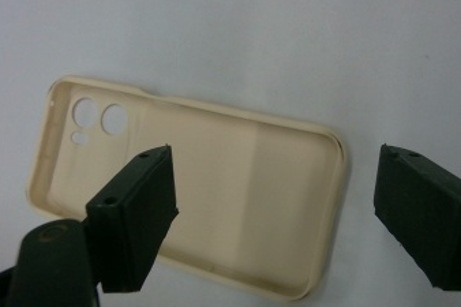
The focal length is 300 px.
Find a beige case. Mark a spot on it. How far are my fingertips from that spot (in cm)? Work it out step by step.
Where the fingertips would meet: at (277, 163), depth ≈ 11.4 cm
Beige case: at (259, 163), depth ≈ 15.0 cm
Forward = object depth − fingertip depth = 15.0 − 11.4 = 3.6 cm
Right of the fingertips ≈ -0.6 cm
Down from the fingertips ≈ 0.2 cm
Straight-line distance = √(forward² + right² + down²) = √(3.6² + (-0.6)² + 0.2²) = 3.7 cm
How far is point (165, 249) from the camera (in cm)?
16.1
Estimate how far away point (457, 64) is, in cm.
13.1
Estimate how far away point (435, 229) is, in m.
0.07
